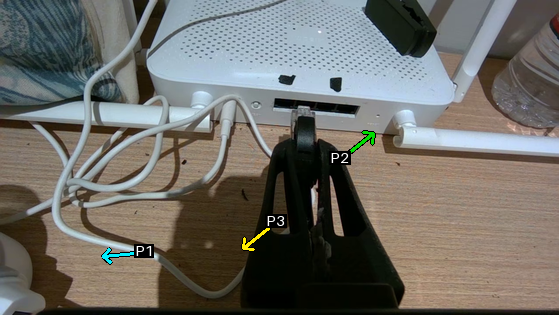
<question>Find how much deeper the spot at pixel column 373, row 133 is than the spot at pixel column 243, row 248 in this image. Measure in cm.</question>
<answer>5.2cm</answer>
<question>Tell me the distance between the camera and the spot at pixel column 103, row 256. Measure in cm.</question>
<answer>14.6cm</answer>
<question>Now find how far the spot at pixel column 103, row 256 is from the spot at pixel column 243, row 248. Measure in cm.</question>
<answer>7.1cm</answer>
